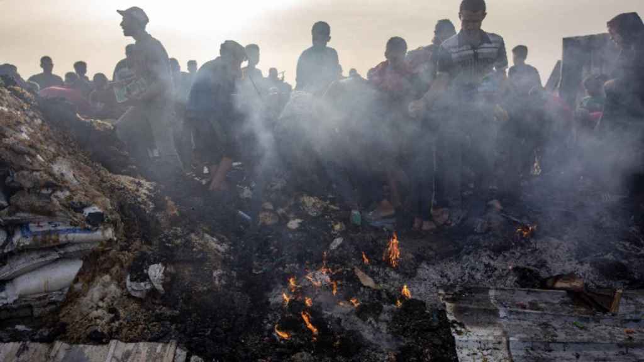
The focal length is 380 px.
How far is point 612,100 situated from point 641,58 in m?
0.60

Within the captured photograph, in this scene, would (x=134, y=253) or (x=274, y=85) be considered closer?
(x=134, y=253)

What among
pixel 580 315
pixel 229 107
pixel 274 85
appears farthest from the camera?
pixel 274 85

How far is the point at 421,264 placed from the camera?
4238mm

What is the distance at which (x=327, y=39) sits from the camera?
6734 mm

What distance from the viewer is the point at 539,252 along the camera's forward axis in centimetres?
422

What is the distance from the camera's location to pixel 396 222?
5043 mm

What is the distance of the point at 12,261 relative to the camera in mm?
3139

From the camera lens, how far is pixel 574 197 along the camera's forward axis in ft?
17.3

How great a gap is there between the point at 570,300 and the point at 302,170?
3.67 meters

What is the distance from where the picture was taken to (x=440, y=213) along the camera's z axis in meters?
4.95

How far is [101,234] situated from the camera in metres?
3.50

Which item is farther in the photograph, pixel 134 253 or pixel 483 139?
pixel 483 139

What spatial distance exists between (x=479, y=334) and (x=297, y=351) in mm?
1439

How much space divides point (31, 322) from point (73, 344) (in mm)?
525

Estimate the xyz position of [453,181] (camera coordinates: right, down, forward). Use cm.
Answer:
(173, 0, 500)

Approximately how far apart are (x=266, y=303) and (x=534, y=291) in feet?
8.06

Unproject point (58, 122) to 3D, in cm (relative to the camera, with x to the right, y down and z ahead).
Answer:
(-341, -75, 491)

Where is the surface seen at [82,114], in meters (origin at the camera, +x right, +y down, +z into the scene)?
(-4.60, -1.27, 7.27)

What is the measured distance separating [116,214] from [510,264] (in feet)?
13.8

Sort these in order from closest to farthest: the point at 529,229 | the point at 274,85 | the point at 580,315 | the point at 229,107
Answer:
1. the point at 580,315
2. the point at 529,229
3. the point at 229,107
4. the point at 274,85

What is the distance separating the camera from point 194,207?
5.02m

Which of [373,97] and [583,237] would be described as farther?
[373,97]
